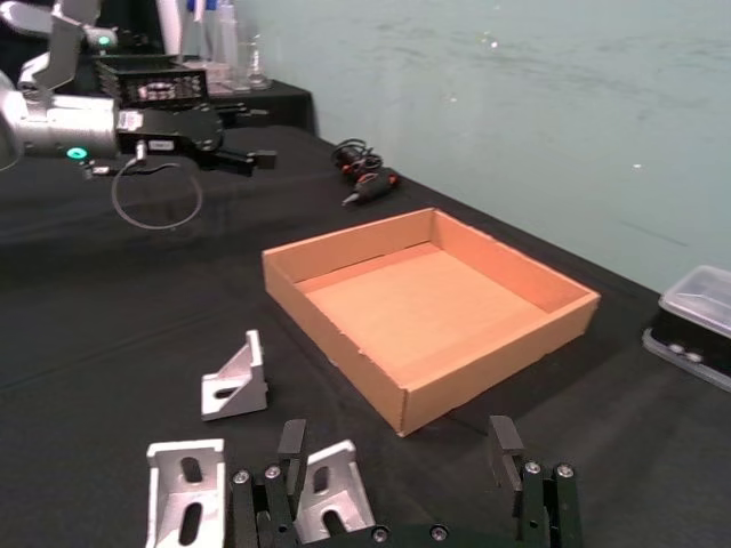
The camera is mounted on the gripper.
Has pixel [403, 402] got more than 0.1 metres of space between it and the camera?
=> yes
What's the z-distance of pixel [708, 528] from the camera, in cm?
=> It's about 24.1 centimetres away.
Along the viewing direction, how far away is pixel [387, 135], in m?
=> It's roughly 1.163 metres from the lens.
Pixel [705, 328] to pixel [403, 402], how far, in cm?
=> Roughly 24.3 centimetres in a straight line.
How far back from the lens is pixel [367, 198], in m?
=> Estimated at 0.602 metres.
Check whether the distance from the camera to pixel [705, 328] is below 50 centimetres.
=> yes
